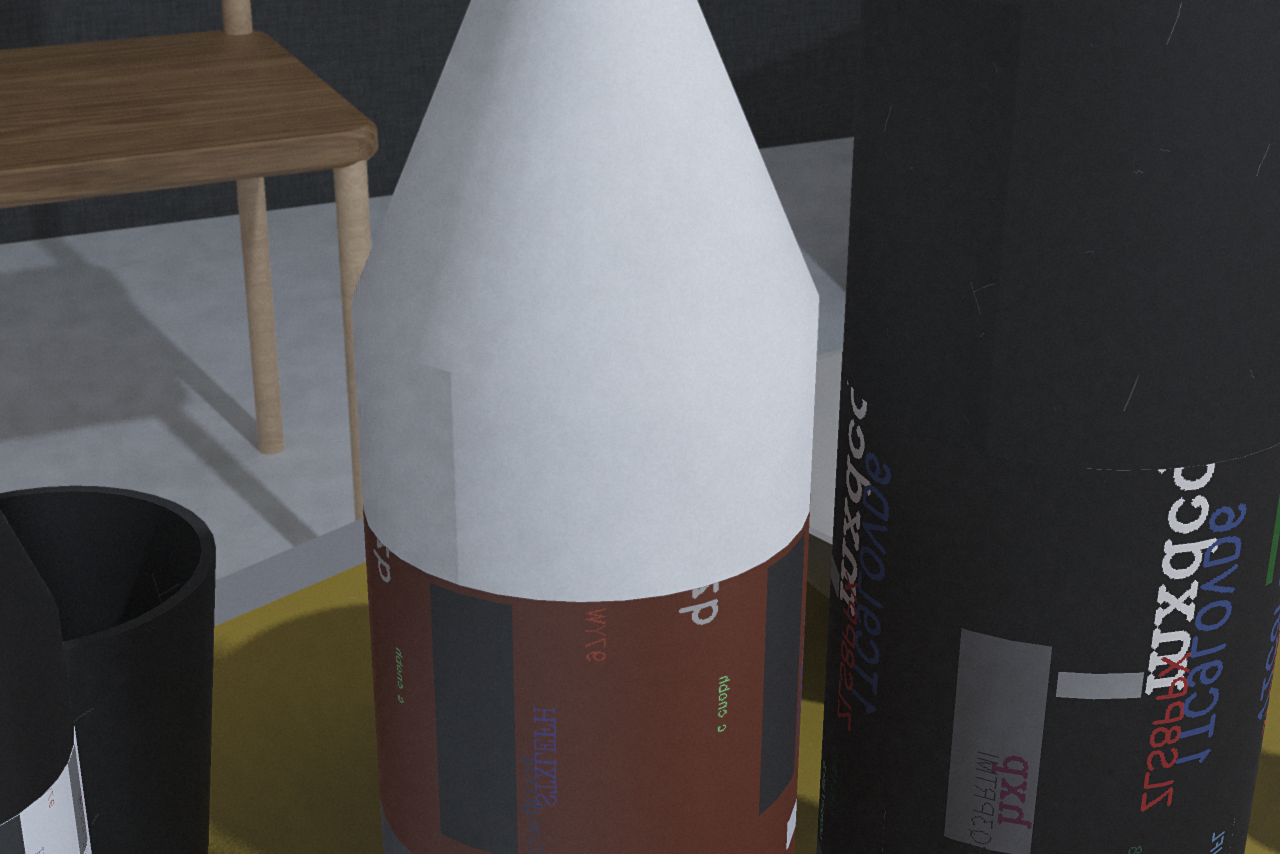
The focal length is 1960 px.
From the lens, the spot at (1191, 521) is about 338 mm away.
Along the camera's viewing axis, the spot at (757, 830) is 334 mm out.
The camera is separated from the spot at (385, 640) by 325 mm.
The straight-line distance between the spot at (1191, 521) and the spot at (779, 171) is 2801 mm.
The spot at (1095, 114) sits 308 mm from the camera.
